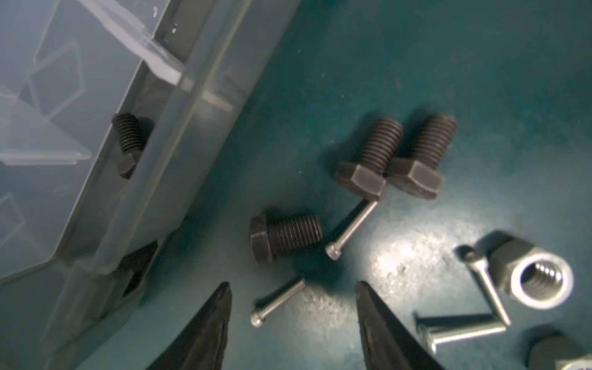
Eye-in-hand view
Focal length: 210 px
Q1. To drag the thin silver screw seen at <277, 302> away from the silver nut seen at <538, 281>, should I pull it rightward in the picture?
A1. no

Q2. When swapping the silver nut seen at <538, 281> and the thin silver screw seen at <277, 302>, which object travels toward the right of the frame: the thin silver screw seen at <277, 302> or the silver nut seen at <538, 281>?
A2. the thin silver screw

